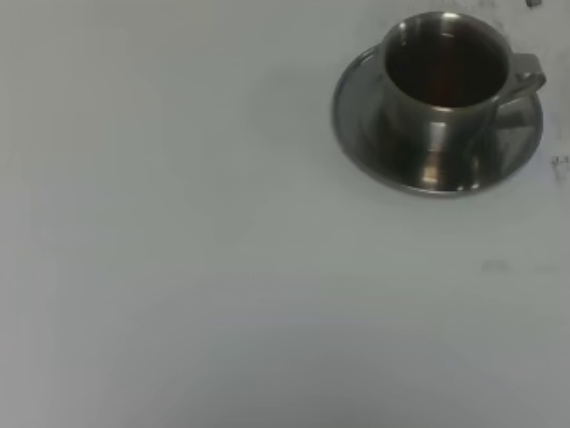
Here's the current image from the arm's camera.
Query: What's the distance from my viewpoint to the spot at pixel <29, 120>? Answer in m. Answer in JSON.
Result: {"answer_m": 0.45}
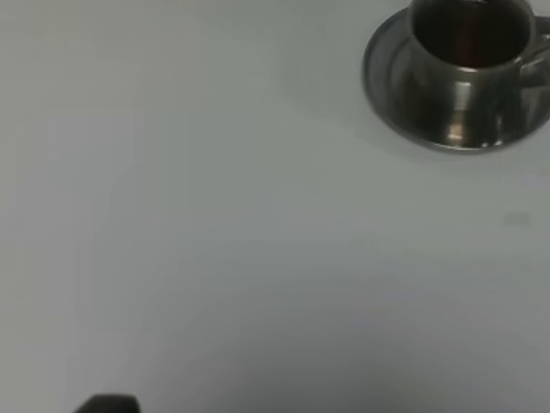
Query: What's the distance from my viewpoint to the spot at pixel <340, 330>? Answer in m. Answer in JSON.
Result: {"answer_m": 0.38}
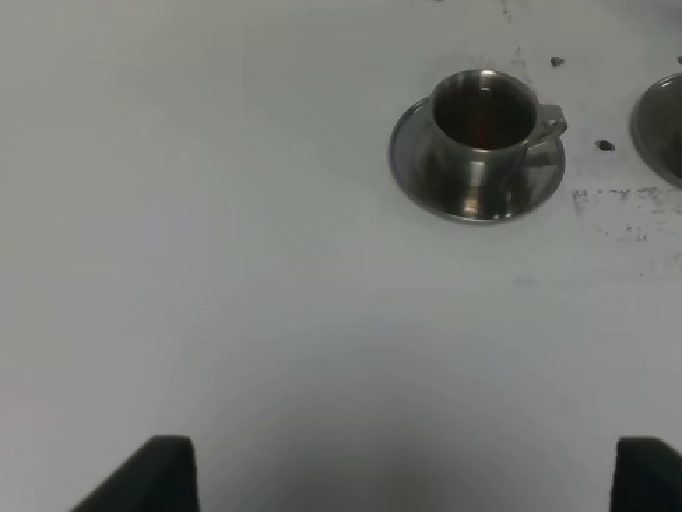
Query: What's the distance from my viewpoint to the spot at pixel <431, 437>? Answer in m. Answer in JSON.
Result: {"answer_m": 0.36}
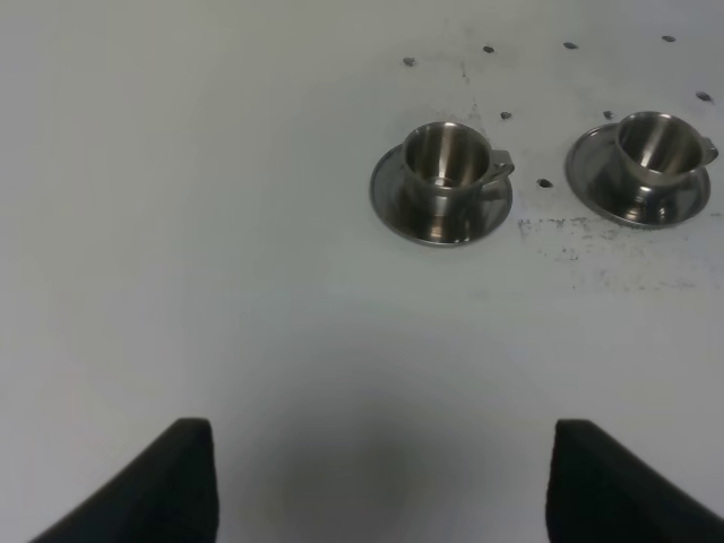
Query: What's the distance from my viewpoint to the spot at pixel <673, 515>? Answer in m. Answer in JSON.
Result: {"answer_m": 0.09}
